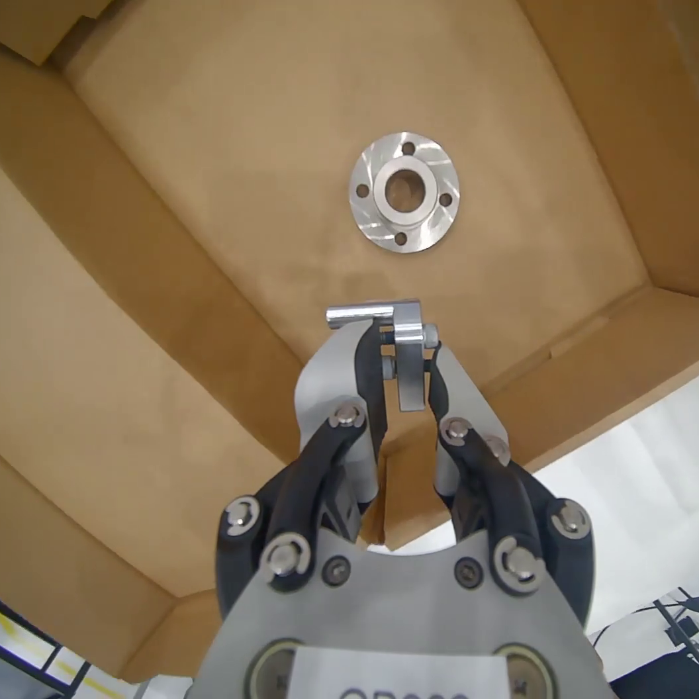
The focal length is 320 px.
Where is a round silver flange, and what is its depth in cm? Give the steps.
Location: (402, 188)
Opposite edges: (404, 132), (404, 252)
Apparent size = 252 - 132 = 120 px
True size ≈ 5.8 cm
Distance from the camera = focal length * true size / apparent size = 320 * 5.8 / 120 = 15.5 cm
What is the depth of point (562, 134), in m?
0.157
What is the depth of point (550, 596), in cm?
5.6
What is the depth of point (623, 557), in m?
0.269
